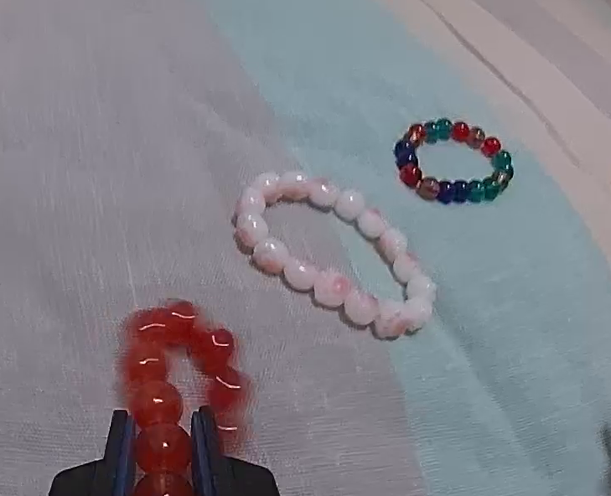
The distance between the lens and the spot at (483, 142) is 0.269 meters.
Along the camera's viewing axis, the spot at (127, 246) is 0.175 meters out.
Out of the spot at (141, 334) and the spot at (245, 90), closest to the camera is the spot at (141, 334).
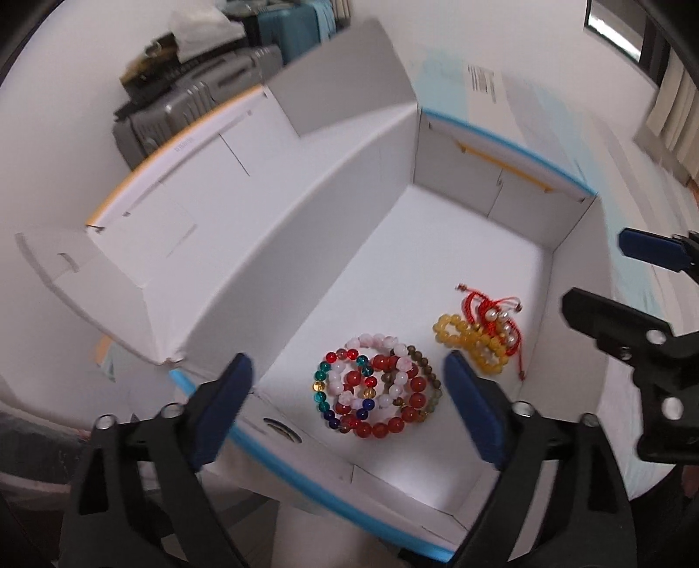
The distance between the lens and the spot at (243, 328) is 0.181 meters.
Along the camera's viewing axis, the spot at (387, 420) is 0.209 meters out.
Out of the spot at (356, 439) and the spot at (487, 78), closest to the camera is the spot at (356, 439).
